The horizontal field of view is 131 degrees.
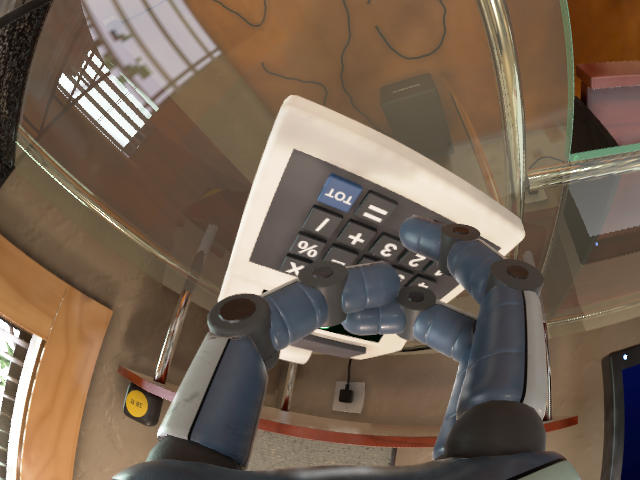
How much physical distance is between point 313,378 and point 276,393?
133 millimetres

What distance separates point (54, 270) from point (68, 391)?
206 mm

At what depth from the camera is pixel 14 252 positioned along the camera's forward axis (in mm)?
251

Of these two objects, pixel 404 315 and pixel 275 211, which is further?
pixel 275 211

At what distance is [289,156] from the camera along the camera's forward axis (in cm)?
15.0

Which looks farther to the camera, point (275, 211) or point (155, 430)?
point (155, 430)

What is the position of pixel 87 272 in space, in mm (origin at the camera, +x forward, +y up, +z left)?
(382, -58, 419)

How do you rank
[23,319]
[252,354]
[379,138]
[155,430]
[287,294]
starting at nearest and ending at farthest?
[252,354], [287,294], [379,138], [23,319], [155,430]

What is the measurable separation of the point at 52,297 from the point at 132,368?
207 mm

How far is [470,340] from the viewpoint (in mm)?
80

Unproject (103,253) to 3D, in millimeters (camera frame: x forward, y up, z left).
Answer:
(417, -25, 405)

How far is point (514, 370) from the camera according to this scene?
38 mm

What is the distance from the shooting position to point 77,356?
12.50 inches

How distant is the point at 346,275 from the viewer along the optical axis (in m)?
0.10

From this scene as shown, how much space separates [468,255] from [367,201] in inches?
3.38

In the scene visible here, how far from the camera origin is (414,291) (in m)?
0.10

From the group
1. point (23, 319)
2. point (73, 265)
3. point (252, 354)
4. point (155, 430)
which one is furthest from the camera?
point (155, 430)

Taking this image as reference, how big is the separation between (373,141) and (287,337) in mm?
111

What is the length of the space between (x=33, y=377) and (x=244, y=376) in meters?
0.52

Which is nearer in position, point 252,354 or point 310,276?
point 252,354

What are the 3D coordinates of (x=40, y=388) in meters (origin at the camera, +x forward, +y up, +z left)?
(0.239, -0.235, 0.443)

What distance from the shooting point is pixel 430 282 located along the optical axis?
8.41 inches

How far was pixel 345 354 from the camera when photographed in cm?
29.2
